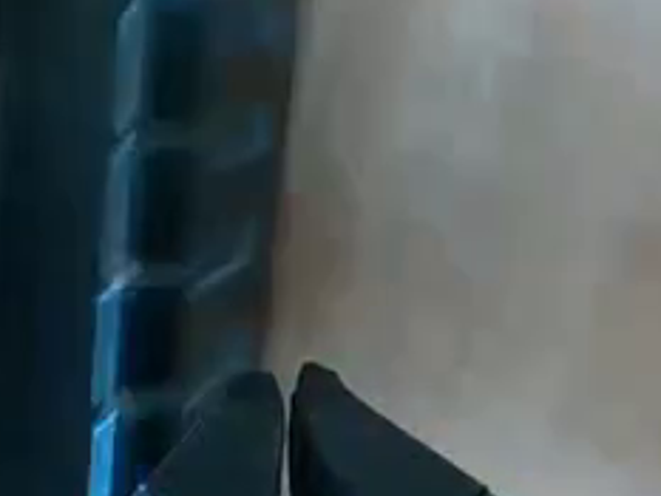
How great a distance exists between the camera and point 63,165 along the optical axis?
0.457 ft

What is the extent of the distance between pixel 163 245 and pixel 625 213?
59 millimetres

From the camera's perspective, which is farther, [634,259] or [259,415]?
[634,259]

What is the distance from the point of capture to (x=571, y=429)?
0.426 ft

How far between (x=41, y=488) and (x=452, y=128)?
87mm

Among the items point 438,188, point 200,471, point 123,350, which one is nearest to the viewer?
point 200,471

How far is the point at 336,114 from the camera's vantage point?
13.0 cm

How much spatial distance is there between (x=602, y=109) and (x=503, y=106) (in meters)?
0.01

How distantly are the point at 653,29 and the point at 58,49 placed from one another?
0.271ft

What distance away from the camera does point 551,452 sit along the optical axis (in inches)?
5.15

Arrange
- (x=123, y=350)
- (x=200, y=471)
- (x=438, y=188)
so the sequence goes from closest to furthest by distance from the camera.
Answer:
(x=200, y=471) < (x=123, y=350) < (x=438, y=188)

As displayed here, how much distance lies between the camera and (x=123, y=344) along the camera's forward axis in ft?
0.35

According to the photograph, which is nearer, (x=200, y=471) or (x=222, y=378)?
(x=200, y=471)

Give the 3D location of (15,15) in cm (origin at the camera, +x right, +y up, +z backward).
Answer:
(-4.9, 3.6, -13.8)

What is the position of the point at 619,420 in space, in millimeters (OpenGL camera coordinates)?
(37, -23, -128)

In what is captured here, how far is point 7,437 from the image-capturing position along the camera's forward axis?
0.15 m

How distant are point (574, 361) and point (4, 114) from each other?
92mm

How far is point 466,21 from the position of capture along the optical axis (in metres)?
0.12

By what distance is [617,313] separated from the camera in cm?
12.6

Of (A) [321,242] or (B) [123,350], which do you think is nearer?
(B) [123,350]

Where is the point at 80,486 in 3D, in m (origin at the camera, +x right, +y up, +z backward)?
(-0.041, -0.039, -0.146)

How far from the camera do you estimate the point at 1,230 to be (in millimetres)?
143
